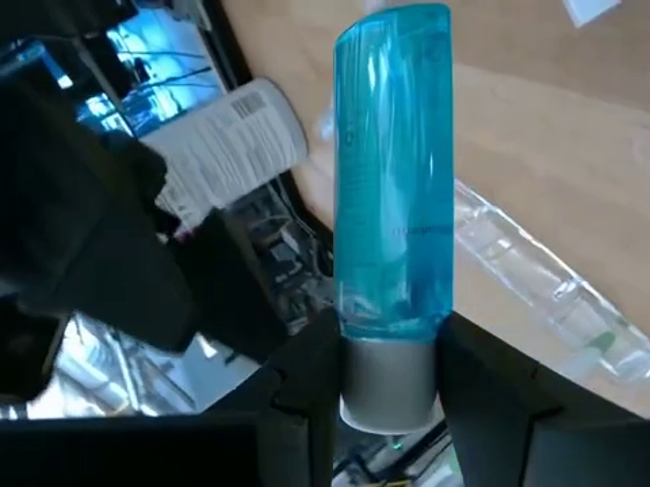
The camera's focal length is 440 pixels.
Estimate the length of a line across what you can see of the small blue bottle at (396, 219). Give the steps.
Real size ≈ 2.5 cm
Edges: (336, 219), (452, 219)
Size in pixels = 452 - 336 = 116 px
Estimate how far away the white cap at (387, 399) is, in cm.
9.5
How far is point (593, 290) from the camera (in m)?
0.238
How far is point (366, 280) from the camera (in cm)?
9.3
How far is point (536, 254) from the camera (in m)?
0.263
